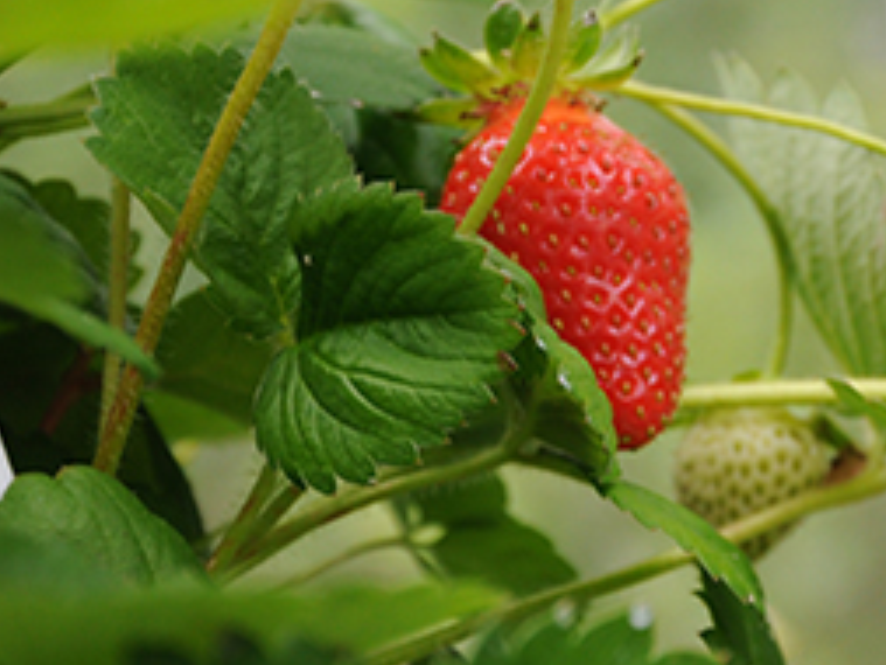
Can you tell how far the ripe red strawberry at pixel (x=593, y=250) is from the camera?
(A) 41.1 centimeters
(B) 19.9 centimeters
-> B
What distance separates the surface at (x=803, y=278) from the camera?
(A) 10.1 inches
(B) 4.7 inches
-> A
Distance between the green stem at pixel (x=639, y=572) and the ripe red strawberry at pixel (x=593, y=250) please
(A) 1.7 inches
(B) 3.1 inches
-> A
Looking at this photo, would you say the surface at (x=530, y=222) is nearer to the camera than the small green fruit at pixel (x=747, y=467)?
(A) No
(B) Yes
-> B
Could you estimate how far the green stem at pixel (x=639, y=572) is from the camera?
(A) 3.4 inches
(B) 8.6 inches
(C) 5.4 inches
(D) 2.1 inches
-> B
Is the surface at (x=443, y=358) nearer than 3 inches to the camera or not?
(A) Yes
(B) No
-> B
